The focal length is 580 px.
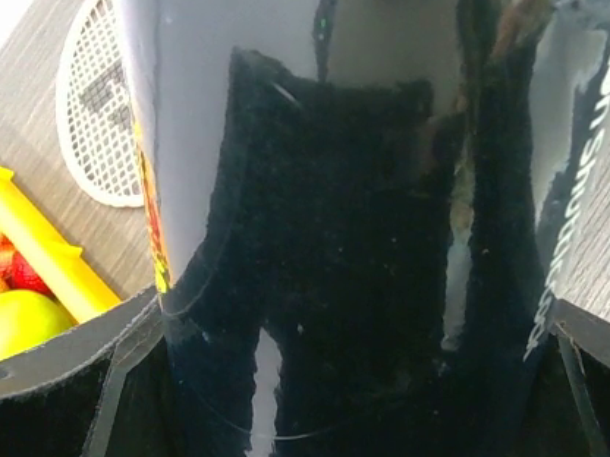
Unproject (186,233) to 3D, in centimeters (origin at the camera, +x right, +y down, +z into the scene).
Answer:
(-1.5, 0.1, 7.5)

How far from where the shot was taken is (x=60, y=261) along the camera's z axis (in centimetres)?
38.2

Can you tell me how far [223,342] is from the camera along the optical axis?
8.0 cm

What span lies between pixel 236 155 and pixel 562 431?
0.203 feet

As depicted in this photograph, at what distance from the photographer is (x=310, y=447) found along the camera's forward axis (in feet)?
0.276

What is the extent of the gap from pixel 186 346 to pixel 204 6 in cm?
5.0

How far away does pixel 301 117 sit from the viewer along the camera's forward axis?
0.059 m

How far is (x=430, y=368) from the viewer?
0.075 m

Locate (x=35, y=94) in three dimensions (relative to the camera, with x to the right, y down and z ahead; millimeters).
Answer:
(-238, -120, 530)

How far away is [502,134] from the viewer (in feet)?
0.195

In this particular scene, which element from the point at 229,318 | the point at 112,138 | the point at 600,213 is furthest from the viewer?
the point at 112,138

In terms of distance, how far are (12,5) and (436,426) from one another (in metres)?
0.646

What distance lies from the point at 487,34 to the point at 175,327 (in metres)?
0.061

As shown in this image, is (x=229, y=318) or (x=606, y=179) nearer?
(x=229, y=318)

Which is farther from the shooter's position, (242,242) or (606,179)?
(606,179)

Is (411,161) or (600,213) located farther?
(600,213)

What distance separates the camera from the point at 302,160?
61 millimetres

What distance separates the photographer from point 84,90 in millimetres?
488

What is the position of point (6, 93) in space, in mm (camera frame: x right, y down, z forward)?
(-276, -127, 554)

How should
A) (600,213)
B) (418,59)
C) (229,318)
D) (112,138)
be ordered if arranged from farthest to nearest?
(112,138) > (600,213) > (229,318) > (418,59)

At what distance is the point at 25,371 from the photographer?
80 mm
